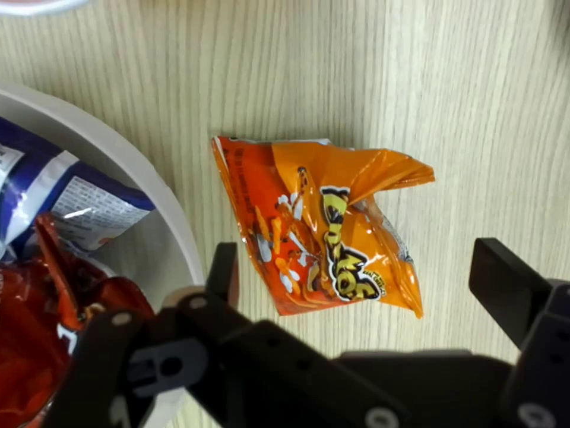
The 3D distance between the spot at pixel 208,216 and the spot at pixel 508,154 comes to 18.0cm.
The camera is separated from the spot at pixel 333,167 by 19.9cm.
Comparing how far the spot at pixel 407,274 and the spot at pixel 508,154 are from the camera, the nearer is the spot at pixel 407,274.
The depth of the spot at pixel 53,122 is 22.2cm.
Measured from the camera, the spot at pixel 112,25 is 22.2cm away.
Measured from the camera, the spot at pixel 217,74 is 23.2cm away.
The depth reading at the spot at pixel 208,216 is 26.2cm.
